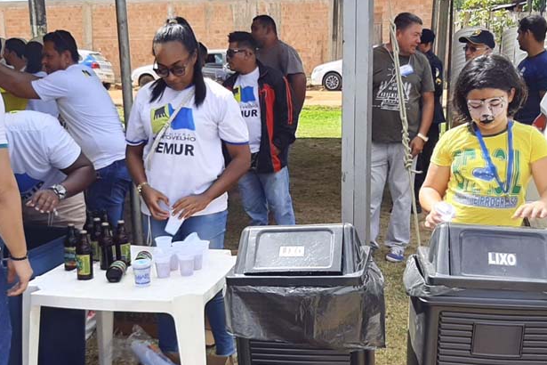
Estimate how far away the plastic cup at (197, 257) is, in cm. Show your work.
Opposite edges: (199, 241), (197, 270)
True size ≈ 10.8 cm
Size in the image = √((199 − 197)² + (270 − 241)²) = 29 px
Focal length ≈ 550 px
Distance = focal length × true size / size in the image = 550 × 10.8 / 29 = 204.8 cm
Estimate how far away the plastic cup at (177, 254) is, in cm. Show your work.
Opposite edges: (178, 240), (177, 270)
True size ≈ 11.0 cm
Size in the image = √((178 − 177)² + (270 − 240)²) = 30 px
Distance = focal length × true size / size in the image = 550 × 11.0 / 30 = 201.7 cm
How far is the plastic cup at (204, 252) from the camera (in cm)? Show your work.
Opposite edges: (204, 240), (202, 267)
True size ≈ 10.6 cm
Size in the image = √((204 − 202)² + (267 − 240)²) = 27 px
Distance = focal length × true size / size in the image = 550 × 10.6 / 27 = 215.9 cm
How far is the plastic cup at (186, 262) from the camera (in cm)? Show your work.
Opposite edges: (184, 248), (187, 276)
True size ≈ 10.2 cm
Size in the image = √((187 − 184)² + (276 − 248)²) = 28 px
Distance = focal length × true size / size in the image = 550 × 10.2 / 28 = 200.4 cm
